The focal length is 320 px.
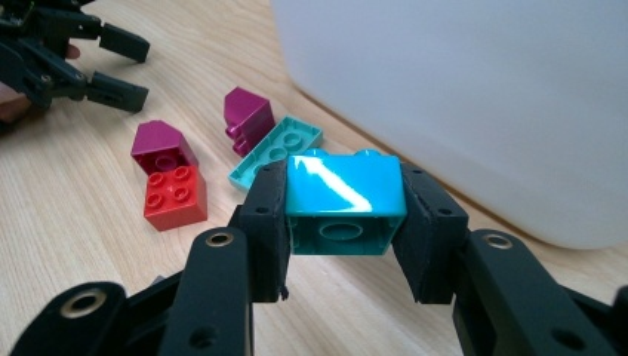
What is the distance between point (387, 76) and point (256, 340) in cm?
14.7

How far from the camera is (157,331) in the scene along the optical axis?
61 millimetres

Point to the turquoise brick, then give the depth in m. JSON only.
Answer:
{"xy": [344, 199], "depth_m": 0.091}

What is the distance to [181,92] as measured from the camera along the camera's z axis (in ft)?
0.940

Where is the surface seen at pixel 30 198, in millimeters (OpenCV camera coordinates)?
(-203, 15, 229)

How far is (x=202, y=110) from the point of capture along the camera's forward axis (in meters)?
0.268

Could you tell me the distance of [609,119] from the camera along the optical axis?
103 millimetres

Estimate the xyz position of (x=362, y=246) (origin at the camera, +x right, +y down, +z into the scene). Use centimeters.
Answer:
(1.6, 2.2, 10.5)

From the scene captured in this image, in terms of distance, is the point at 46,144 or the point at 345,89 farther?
the point at 46,144

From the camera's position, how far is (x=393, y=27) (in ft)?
0.472

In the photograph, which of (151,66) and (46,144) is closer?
(46,144)

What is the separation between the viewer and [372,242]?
0.343 feet

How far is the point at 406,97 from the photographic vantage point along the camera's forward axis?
0.543 ft

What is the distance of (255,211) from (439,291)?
49 millimetres

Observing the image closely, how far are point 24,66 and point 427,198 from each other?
0.267m

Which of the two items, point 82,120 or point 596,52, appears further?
point 82,120

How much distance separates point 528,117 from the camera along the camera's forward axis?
12.2cm

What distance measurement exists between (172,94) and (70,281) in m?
0.169
